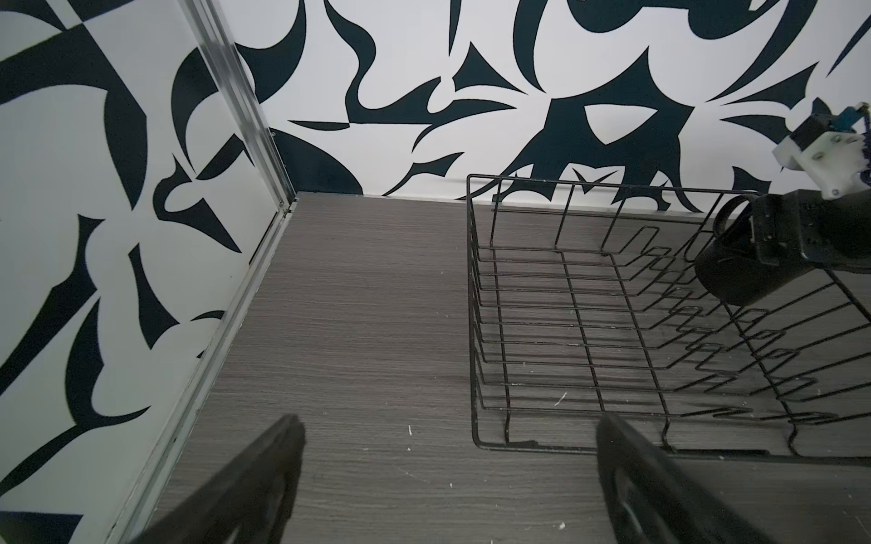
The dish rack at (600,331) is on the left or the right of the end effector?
From what I can see, right.
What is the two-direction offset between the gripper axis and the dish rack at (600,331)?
Move 221 mm right and 188 mm down.
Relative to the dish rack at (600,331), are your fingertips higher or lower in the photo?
In the photo, the fingertips appear lower than the dish rack at (600,331).
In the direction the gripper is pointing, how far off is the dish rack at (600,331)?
Estimated 279 mm.
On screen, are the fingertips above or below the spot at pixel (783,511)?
The fingertips appear above the spot at pixel (783,511) in the photo.
